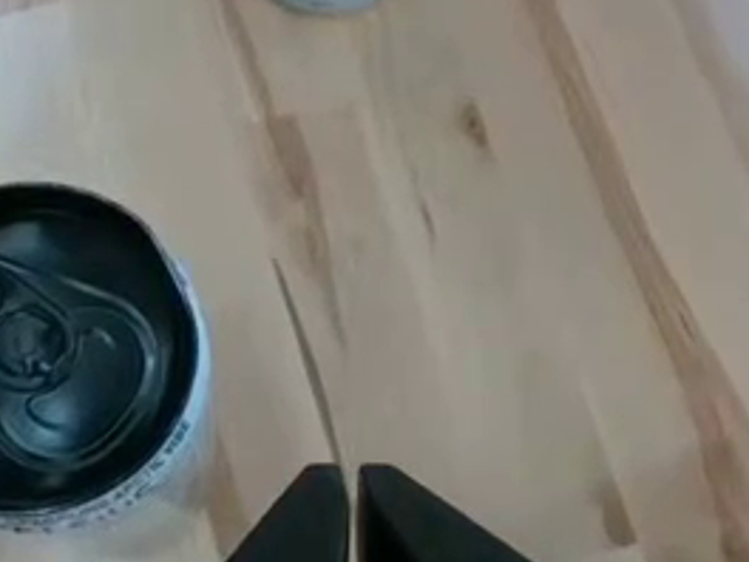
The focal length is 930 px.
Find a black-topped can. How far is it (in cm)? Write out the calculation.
Location: (29, 342)
Edges: (31, 185), (31, 532)
Size in pixels = 532 - 185 = 347 px
Physical size ≈ 5.6 cm
Distance = focal length * physical size / size in pixels = 930 * 5.6 / 347 = 15.0 cm
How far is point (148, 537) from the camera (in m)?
0.29
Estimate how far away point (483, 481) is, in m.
0.30
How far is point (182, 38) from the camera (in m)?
0.33
